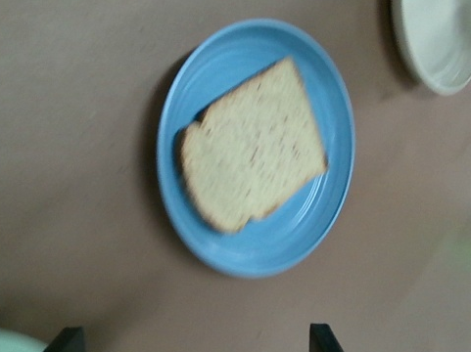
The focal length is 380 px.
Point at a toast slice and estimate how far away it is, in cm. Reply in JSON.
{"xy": [254, 148], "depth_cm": 30.5}
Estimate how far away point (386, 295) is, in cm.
46.4
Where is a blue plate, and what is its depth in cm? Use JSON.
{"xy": [271, 244], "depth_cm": 33.2}
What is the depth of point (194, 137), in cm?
27.5
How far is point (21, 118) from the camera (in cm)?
22.7
